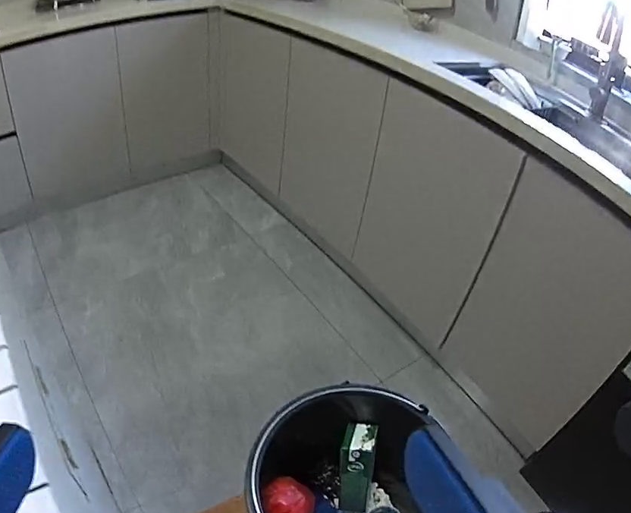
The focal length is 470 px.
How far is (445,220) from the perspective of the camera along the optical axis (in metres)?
1.202

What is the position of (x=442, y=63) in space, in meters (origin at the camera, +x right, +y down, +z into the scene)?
(0.369, -0.526, 1.167)

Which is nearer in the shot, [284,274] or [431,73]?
[431,73]

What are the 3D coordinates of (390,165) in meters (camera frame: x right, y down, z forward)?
(0.218, -0.257, 1.296)

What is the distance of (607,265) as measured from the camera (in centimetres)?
85.1

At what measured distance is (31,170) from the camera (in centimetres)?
154.4

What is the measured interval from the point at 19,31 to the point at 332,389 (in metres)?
1.547

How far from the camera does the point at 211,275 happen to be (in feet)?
5.208

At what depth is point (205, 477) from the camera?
1.033m

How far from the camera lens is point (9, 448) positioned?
3.14 inches

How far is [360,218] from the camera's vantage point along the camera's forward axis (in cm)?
148.8

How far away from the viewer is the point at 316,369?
135.4cm

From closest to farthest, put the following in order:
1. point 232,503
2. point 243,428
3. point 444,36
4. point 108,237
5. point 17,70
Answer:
point 232,503
point 243,428
point 17,70
point 444,36
point 108,237

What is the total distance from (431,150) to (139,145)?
1.243 m

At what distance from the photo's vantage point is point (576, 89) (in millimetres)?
1235

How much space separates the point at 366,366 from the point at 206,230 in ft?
2.701

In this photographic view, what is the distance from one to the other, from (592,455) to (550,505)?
0.841ft

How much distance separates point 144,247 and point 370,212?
0.844m

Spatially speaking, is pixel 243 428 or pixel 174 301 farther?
pixel 174 301

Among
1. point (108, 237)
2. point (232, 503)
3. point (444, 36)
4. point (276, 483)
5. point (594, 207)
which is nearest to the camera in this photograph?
point (276, 483)

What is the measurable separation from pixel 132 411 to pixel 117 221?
886 mm

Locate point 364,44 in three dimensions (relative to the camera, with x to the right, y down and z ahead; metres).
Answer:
(0.158, -0.582, 1.185)
